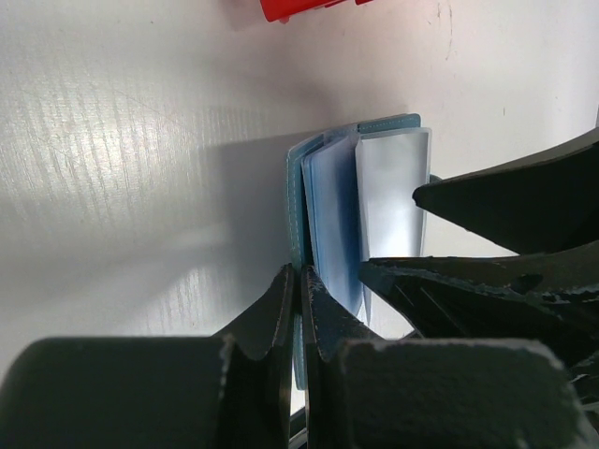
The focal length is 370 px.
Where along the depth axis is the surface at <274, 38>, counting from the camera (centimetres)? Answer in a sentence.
The surface at <274, 38> sits about 16.0 centimetres away.

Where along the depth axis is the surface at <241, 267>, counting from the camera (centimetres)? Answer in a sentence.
The surface at <241, 267> sits about 17.0 centimetres away.

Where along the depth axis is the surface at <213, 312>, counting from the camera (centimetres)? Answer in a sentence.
The surface at <213, 312> sits about 16.4 centimetres away.

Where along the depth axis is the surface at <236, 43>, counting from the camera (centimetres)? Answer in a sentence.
The surface at <236, 43> sits about 14.9 centimetres away.

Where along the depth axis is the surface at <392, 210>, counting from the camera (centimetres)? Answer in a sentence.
The surface at <392, 210> sits about 20.9 centimetres away.

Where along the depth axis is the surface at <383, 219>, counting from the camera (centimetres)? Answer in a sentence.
The surface at <383, 219> sits about 20.7 centimetres away.

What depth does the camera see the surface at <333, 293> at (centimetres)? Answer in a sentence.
That's 16.0 centimetres.

